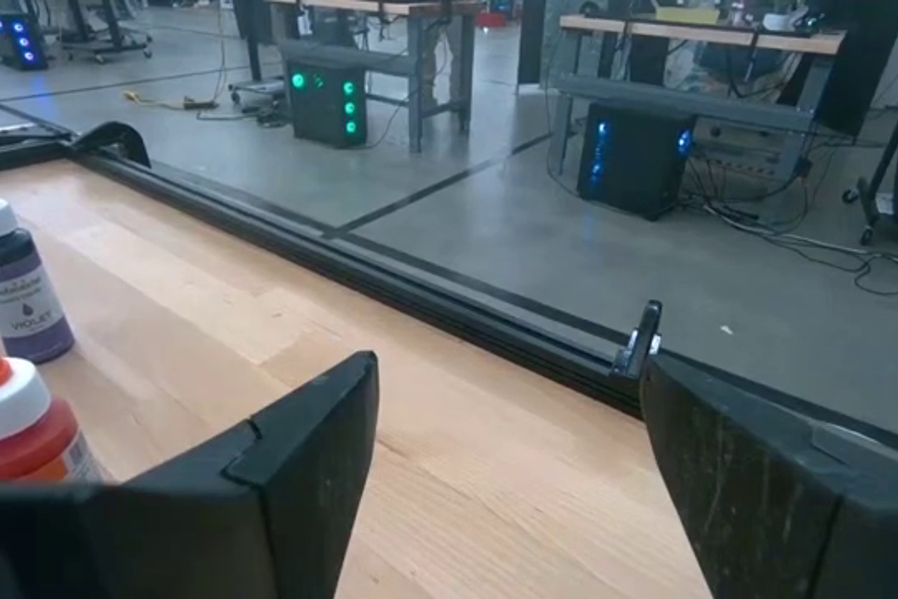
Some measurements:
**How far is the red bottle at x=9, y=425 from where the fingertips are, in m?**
0.168

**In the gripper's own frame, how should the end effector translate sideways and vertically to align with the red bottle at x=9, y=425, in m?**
0.155 left, 0.043 down

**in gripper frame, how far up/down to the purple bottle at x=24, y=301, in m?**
0.054 down

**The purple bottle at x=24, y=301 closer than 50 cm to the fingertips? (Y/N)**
Y

